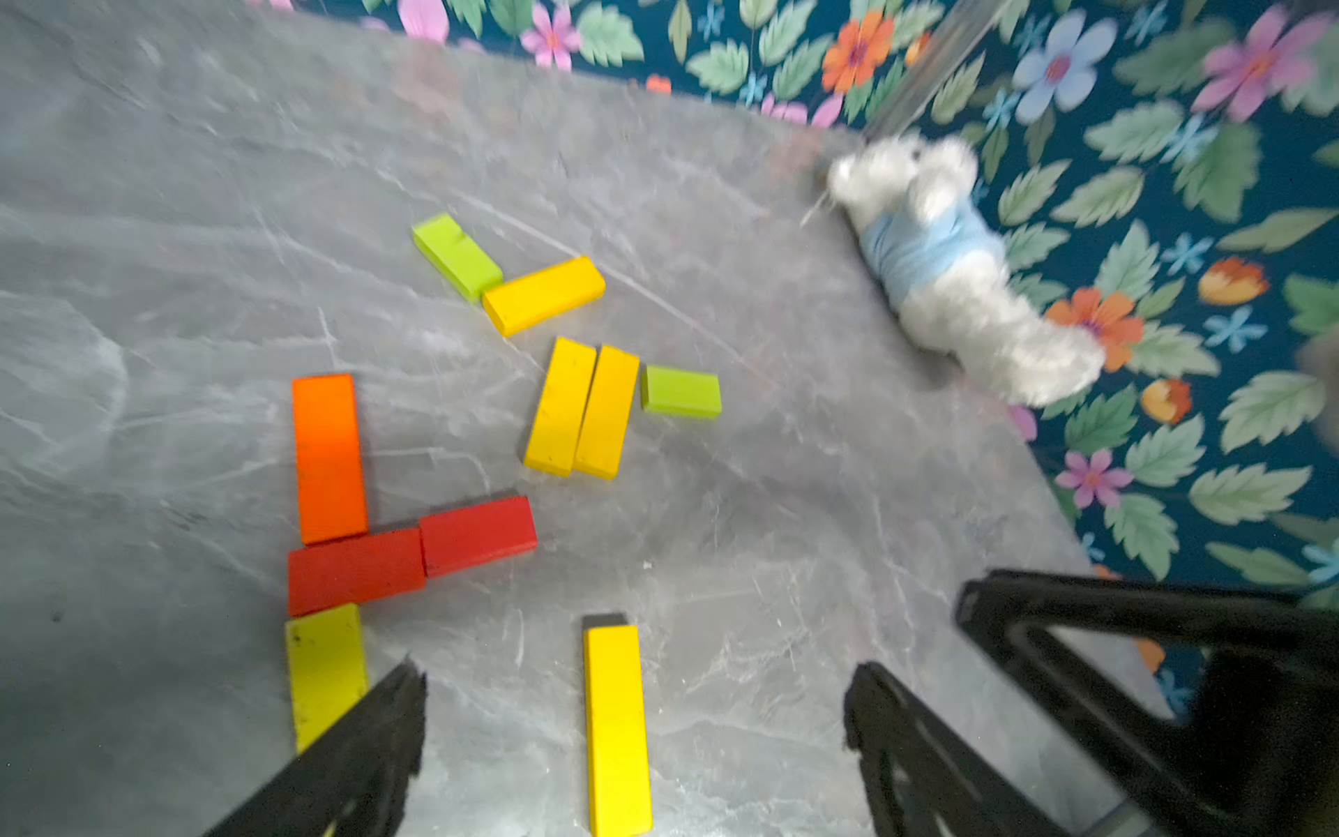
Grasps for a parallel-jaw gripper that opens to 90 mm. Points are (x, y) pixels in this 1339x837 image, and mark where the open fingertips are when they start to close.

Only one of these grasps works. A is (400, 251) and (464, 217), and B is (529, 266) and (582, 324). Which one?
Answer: B

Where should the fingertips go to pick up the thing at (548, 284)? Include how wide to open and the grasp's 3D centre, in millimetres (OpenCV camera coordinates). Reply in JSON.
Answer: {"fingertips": [[464, 307], [513, 274]], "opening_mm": 47, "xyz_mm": [-115, -90, 343]}

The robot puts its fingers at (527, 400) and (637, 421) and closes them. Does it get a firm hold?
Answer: Yes

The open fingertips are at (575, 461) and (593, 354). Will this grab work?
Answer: No

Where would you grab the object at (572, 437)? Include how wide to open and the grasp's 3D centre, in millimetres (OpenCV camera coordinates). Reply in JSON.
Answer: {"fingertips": [[526, 391], [639, 427]], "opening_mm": 82, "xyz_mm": [-44, -7, 330]}

